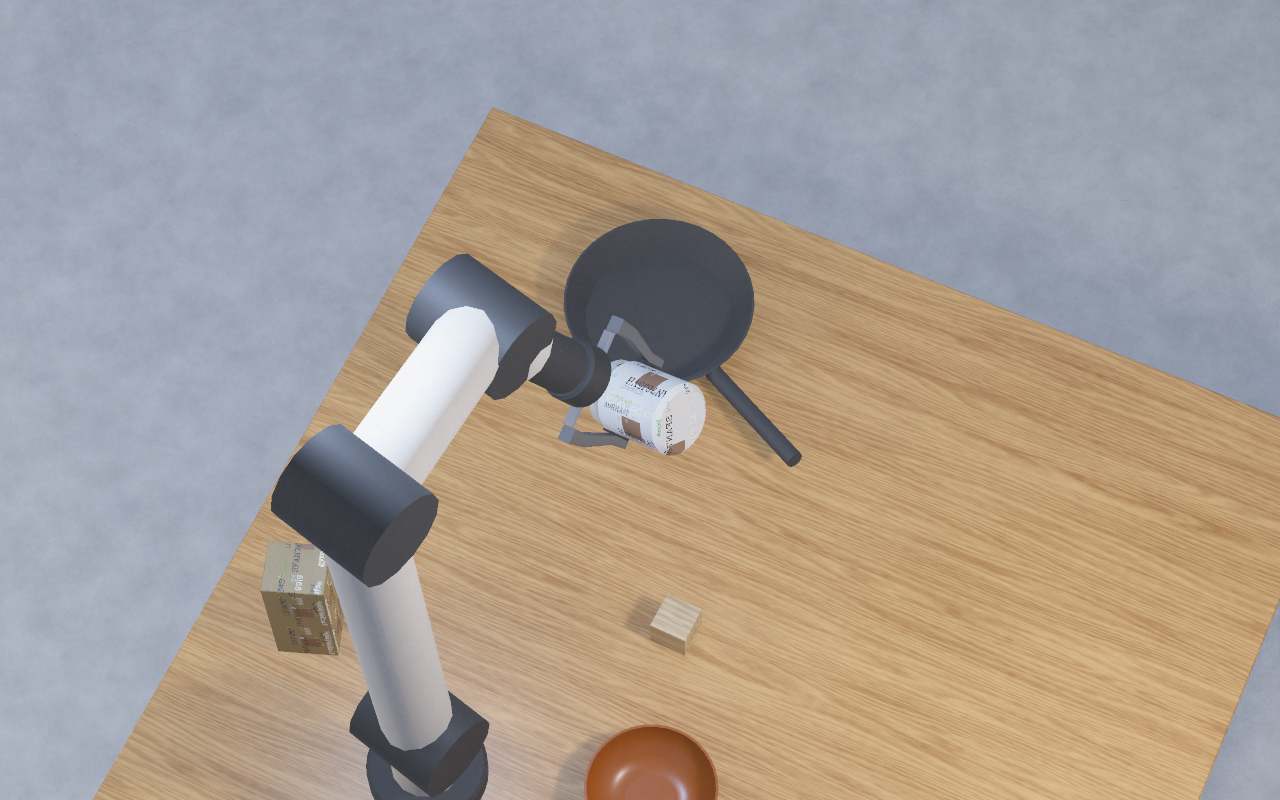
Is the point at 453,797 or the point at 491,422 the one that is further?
the point at 491,422

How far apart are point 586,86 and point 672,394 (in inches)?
62.98

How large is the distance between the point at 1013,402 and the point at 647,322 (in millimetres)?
471

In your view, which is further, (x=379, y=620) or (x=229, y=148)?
(x=229, y=148)

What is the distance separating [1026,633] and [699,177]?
4.439ft

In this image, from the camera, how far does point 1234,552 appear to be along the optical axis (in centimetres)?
373.8

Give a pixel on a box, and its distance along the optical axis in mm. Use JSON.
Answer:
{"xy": [301, 599], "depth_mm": 3540}

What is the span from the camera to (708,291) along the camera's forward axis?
12.815 feet

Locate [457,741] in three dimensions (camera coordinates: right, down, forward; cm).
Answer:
(-20.4, 38.1, 342.5)

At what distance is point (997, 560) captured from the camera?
147.06 inches

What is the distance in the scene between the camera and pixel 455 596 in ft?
12.204

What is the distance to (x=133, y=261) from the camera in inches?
187.72

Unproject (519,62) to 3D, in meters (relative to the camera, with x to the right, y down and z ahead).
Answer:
(-0.194, -0.542, 4.931)

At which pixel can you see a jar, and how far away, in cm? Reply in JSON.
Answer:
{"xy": [651, 407], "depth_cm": 339.1}

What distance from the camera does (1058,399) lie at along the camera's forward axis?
151.01 inches

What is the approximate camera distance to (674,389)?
133.69 inches

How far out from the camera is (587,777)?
3.565 metres

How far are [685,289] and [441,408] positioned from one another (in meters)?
0.927

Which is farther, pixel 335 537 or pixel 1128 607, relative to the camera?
pixel 1128 607
